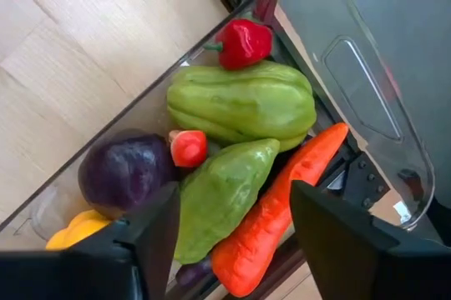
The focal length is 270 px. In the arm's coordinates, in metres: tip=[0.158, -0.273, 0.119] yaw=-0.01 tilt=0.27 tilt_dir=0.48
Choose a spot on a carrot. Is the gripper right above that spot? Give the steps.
Carrot: pixel (242, 253)
Where the gripper would land: (192, 152)
Offset right in the picture ≈ 0.033 m
Offset up in the picture ≈ -0.072 m
Picture right, in the arm's axes = (cos(yaw), sin(yaw)) = (cos(-0.01), sin(-0.01)) = (1.000, -0.010)
Picture up, in the arm's axes = (-sin(yaw), cos(yaw)) = (0.010, 1.000)
Move = offset right × picture right + offset up × picture up = 0.033 × (1.000, -0.010) + (-0.072) × (0.010, 1.000) = (0.032, -0.072) m
Target = tip + move = (0.158, -0.273) + (0.032, -0.072) = (0.190, -0.345) m
Length of the move = √(0.032² + (-0.072)²) = 0.079 m
Lined up (within 0.02 m)? 0.079 ≥ 0.02, so no
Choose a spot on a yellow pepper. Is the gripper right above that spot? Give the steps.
Yellow pepper: pixel (88, 222)
Where the gripper would land: (192, 152)
Offset right in the picture ≈ -0.071 m
Offset up in the picture ≈ -0.051 m
Picture right, in the arm's axes = (cos(yaw), sin(yaw)) = (cos(-0.01), sin(-0.01)) = (1.000, -0.010)
Picture up, in the arm's axes = (-sin(yaw), cos(yaw)) = (0.010, 1.000)
Move = offset right × picture right + offset up × picture up = -0.071 × (1.000, -0.010) + (-0.051) × (0.010, 1.000) = (-0.072, -0.050) m
Target = tip + move = (0.158, -0.273) + (-0.072, -0.050) = (0.086, -0.323) m
Length of the move = √((-0.072)² + (-0.050)²) = 0.088 m
Lined up (within 0.02 m)? 0.088 ≥ 0.02, so no
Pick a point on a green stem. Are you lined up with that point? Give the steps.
Green stem: pixel (216, 46)
Where the gripper would land: (192, 152)
Offset right in the picture ≈ 0.019 m
Offset up in the picture ≈ 0.068 m
Picture right, in the arm's axes = (cos(yaw), sin(yaw)) = (cos(-0.01), sin(-0.01)) = (1.000, -0.010)
Picture up, in the arm's axes = (-sin(yaw), cos(yaw)) = (0.010, 1.000)
Move = offset right × picture right + offset up × picture up = 0.019 × (1.000, -0.010) + 0.068 × (0.010, 1.000) = (0.020, 0.068) m
Target = tip + move = (0.158, -0.273) + (0.020, 0.068) = (0.178, -0.205) m
Length of the move = √(0.020² + 0.068²) = 0.071 m
Lined up (within 0.02 m)? 0.071 ≥ 0.02, so no
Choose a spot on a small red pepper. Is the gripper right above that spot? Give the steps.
Small red pepper: pixel (244, 40)
Where the gripper would land: (192, 152)
Offset right in the picture ≈ 0.031 m
Offset up in the picture ≈ 0.070 m
Picture right, in the arm's axes = (cos(yaw), sin(yaw)) = (cos(-0.01), sin(-0.01)) = (1.000, -0.010)
Picture up, in the arm's axes = (-sin(yaw), cos(yaw)) = (0.010, 1.000)
Move = offset right × picture right + offset up × picture up = 0.031 × (1.000, -0.010) + 0.070 × (0.010, 1.000) = (0.032, 0.070) m
Target = tip + move = (0.158, -0.273) + (0.032, 0.070) = (0.190, -0.203) m
Length of the move = √(0.032² + 0.070²) = 0.077 m
Lined up (within 0.02 m)? 0.077 ≥ 0.02, so no
